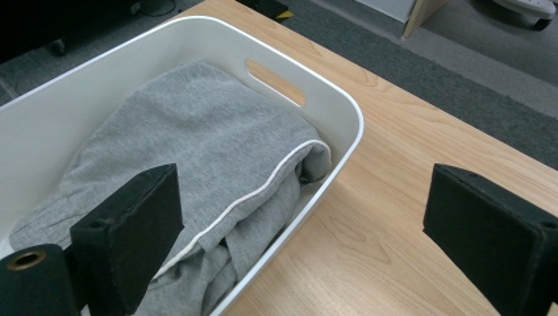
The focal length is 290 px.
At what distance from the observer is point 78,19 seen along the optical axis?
1160 millimetres

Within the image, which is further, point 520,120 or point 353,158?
point 520,120

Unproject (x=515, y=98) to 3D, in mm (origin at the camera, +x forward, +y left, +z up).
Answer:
(1151, -961, 241)

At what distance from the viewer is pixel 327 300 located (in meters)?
0.22

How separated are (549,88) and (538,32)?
403 millimetres

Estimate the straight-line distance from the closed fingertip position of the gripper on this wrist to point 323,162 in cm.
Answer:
11.0

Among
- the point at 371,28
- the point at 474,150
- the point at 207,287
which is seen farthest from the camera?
the point at 371,28

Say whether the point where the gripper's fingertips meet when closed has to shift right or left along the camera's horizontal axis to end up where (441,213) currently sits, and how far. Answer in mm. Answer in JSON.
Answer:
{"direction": "right", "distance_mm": 40}

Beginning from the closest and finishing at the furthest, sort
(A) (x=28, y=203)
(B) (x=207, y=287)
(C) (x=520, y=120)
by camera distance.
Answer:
(B) (x=207, y=287) → (A) (x=28, y=203) → (C) (x=520, y=120)

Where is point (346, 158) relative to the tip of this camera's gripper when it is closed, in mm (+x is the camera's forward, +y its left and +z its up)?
(65, -33, 6)

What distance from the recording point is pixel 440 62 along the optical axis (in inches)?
49.95

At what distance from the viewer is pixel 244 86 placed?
0.27m

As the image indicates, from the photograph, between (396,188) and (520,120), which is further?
(520,120)

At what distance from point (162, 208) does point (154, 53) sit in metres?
0.22

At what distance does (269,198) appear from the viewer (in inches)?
7.27

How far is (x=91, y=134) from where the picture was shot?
24.7 cm

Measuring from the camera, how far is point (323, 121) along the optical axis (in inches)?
9.31

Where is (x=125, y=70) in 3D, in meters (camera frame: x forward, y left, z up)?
(0.244, 0.131, 0.075)

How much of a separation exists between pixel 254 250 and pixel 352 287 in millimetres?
92

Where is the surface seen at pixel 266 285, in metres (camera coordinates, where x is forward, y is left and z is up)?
(0.224, 0.009, -0.100)

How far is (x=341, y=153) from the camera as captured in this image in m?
0.23

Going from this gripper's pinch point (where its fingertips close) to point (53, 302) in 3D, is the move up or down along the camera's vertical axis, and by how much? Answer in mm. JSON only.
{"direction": "down", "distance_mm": 18}

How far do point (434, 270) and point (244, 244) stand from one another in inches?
6.33

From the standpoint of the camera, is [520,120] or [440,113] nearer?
[440,113]

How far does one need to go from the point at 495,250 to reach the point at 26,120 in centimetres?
27.7

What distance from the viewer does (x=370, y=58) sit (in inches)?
50.49

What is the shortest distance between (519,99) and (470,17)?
1.856 feet
